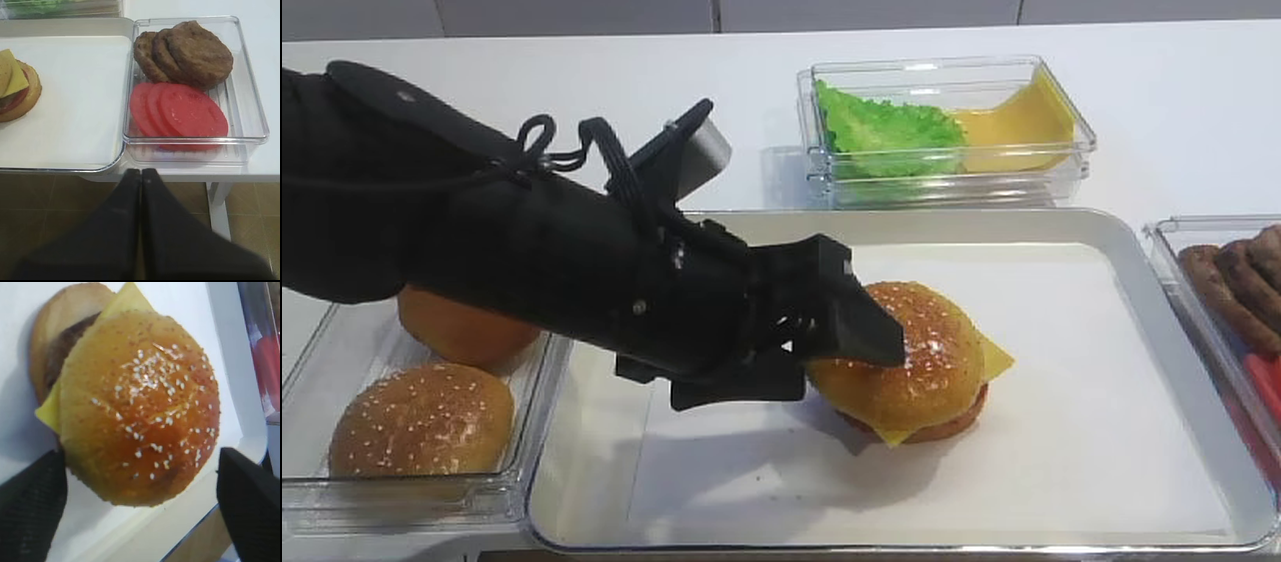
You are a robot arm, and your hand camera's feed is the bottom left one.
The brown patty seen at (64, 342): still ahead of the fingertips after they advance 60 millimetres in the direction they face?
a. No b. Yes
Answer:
a. No
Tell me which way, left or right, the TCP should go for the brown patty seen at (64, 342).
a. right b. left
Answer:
b. left
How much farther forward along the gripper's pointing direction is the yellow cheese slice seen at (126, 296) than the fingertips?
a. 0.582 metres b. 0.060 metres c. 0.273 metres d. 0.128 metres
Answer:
b. 0.060 metres
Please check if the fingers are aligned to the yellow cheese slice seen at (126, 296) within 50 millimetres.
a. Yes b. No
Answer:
b. No
